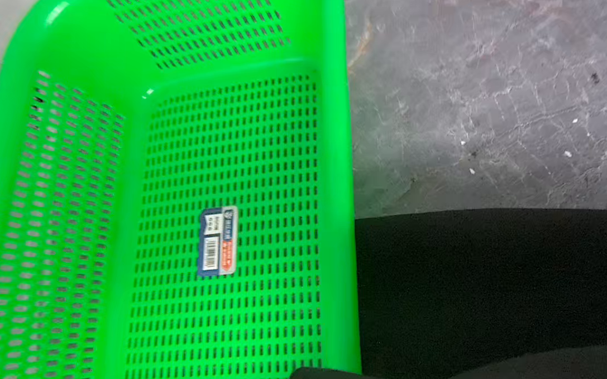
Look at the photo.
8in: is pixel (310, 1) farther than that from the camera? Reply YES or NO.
YES
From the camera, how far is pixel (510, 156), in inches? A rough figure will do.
11in
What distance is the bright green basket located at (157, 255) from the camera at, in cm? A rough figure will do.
36cm
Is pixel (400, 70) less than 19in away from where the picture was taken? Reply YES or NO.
YES
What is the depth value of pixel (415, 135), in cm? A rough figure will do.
31cm
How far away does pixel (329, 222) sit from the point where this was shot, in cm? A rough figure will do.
21cm
